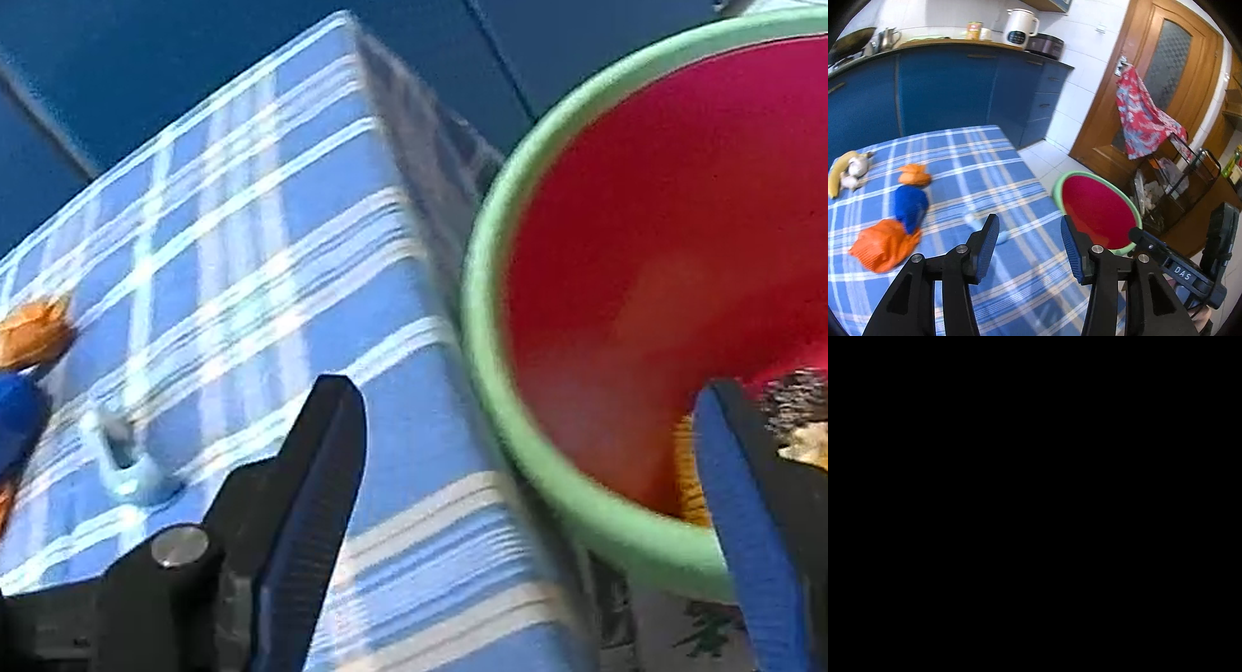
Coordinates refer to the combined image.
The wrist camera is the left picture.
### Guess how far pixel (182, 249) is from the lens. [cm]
~39.3 centimetres.

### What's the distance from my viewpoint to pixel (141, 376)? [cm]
~34.6 centimetres.

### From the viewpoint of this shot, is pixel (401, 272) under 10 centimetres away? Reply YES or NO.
NO.

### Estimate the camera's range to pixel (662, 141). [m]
~0.325 metres.

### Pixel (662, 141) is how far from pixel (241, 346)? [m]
~0.202 metres.

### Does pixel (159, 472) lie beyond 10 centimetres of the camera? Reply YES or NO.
YES.

